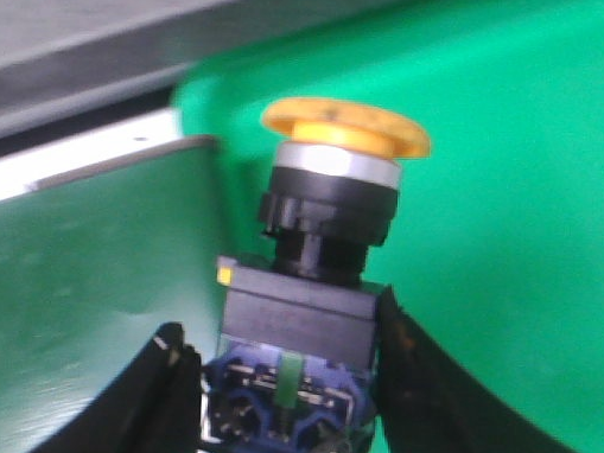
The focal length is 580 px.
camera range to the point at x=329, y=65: 0.30 meters
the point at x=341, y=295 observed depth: 0.10 meters
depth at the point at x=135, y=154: 0.24 meters
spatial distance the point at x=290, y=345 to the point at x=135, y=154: 0.16 meters
